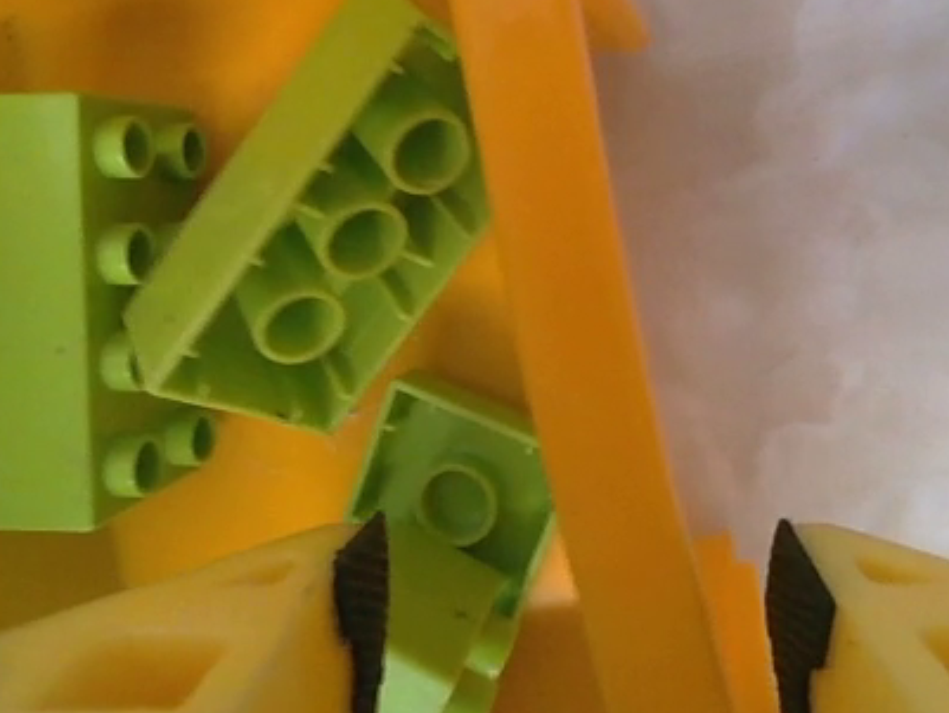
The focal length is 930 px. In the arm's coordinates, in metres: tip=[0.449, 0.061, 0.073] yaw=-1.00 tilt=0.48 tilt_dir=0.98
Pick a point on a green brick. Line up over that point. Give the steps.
Green brick: pixel (79, 183)
Where the gripper would land: (649, 424)
Offset right in the picture ≈ -0.076 m
Offset up in the picture ≈ 0.041 m
Picture right, in the arm's axes = (cos(yaw), sin(yaw)) = (cos(-1.00), sin(-1.00)) = (0.540, -0.841)
Picture up, in the arm's axes = (-sin(yaw), cos(yaw)) = (0.841, 0.540)
Move = offset right × picture right + offset up × picture up = -0.076 × (0.540, -0.841) + 0.041 × (0.841, 0.540) = (-0.007, 0.086) m
New position = tip + move = (0.449, 0.061) + (-0.007, 0.086) = (0.442, 0.147) m
Length of the move = √((-0.007)² + 0.086²) = 0.086 m
Lined up before moving (within 0.02 m)? 0.086 ≥ 0.02, so no
